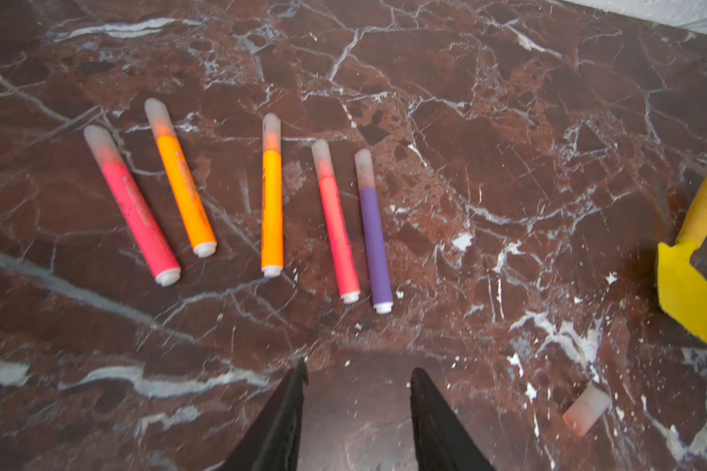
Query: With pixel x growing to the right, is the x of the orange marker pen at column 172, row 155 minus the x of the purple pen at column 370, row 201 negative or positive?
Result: negative
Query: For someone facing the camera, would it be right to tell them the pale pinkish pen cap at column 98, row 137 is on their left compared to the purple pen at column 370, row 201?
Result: no
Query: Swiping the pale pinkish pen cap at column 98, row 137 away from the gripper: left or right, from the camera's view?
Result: left
